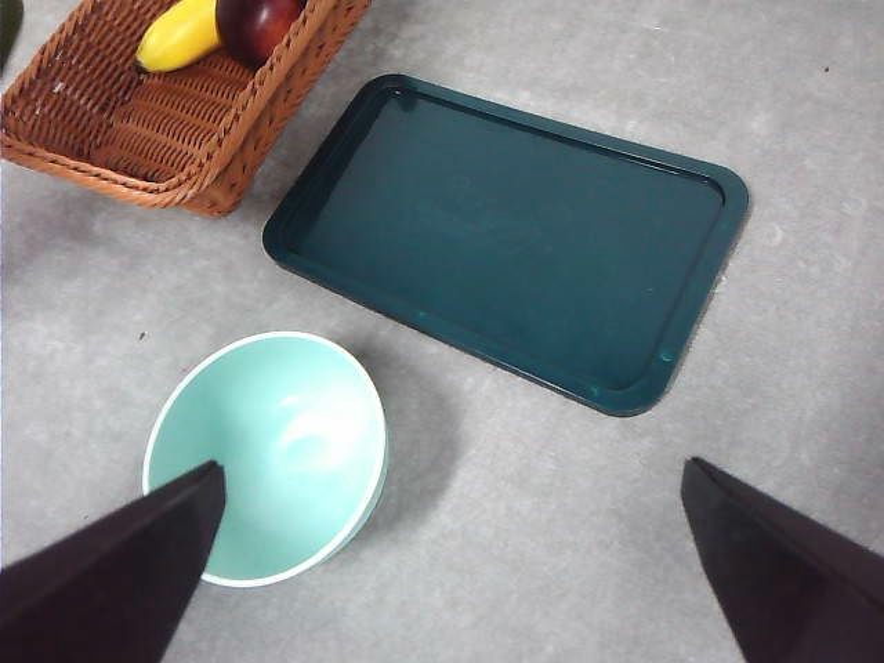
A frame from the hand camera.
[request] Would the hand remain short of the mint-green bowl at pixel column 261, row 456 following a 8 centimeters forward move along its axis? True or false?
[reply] true
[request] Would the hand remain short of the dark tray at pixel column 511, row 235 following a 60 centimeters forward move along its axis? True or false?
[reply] false
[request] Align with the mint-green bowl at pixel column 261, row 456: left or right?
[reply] left
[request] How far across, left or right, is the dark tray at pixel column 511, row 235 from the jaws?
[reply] right by 3.5 centimeters
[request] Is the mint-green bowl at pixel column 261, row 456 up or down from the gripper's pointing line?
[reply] down
